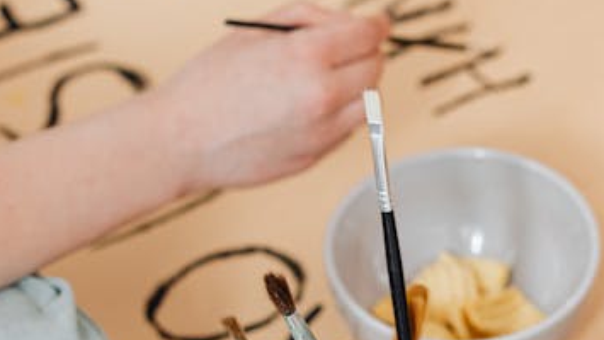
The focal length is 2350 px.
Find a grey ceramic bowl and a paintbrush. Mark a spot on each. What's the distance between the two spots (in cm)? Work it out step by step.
Grey ceramic bowl: at (475, 226), depth ~ 116.6 cm
Paintbrush: at (398, 313), depth ~ 90.2 cm
Difference across the image ~ 4.0 cm
Depth difference = 116.6 - 90.2 = 26.4 cm
Straight-line distance = sqrt(difference across the image**2 + depth difference**2) = sqrt(4.0**2 + 26.4**2) = 26.7 cm
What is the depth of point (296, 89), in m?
1.055
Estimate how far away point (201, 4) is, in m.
1.367
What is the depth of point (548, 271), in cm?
114.5
